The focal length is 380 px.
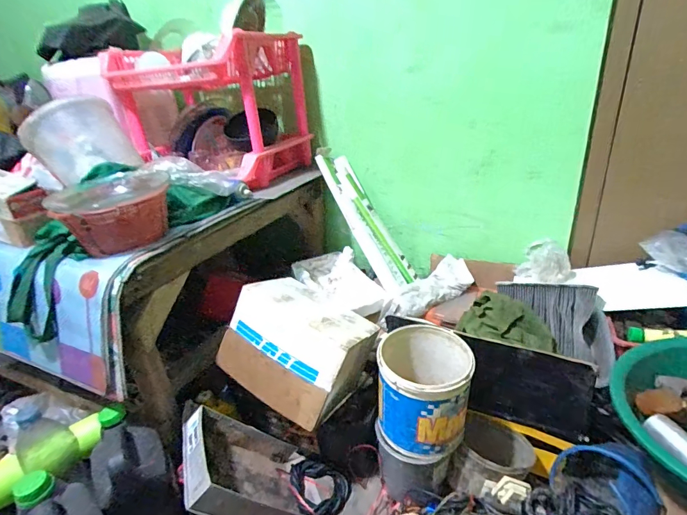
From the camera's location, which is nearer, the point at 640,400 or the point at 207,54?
the point at 640,400

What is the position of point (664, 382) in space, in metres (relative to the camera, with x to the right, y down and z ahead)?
(0.610, 0.236, 0.727)

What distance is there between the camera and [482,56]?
85.8cm

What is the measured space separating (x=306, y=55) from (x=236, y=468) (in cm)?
102.2

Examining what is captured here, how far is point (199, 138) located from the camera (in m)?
1.067

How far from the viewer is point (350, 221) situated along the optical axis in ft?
3.572

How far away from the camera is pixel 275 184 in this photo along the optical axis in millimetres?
1016

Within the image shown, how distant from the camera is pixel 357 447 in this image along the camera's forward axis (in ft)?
2.969

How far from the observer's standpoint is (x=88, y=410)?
0.891 m

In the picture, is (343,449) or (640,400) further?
(343,449)

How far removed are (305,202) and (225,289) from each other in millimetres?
351

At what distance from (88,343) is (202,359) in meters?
0.240

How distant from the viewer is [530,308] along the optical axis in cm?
86.1

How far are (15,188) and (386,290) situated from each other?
3.041 ft

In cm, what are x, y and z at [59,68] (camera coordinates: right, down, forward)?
(-70.4, -46.9, 94.9)

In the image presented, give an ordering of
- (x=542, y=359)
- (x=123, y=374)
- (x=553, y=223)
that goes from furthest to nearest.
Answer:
(x=553, y=223) → (x=542, y=359) → (x=123, y=374)

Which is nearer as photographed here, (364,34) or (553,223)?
(364,34)

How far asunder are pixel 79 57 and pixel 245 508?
107.0 cm

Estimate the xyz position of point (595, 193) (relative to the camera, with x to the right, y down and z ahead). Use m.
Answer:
(0.617, -0.156, 0.940)

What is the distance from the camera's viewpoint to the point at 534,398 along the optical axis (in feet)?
2.525

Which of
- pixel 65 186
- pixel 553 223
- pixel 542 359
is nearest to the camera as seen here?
pixel 542 359

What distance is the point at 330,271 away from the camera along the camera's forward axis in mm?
1168

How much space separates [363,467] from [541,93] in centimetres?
94.6
